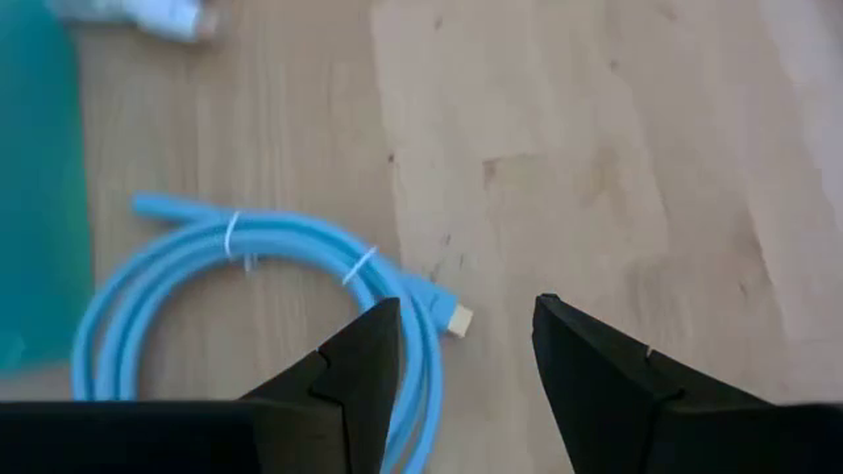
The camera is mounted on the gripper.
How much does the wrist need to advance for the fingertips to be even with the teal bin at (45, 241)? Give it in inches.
3.3
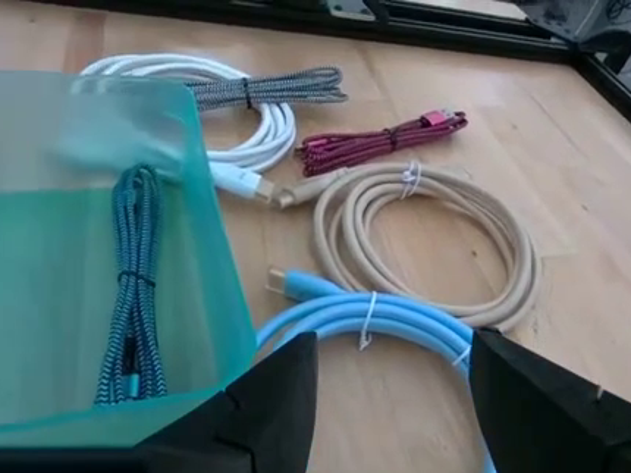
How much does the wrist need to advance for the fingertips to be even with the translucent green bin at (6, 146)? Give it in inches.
6.6
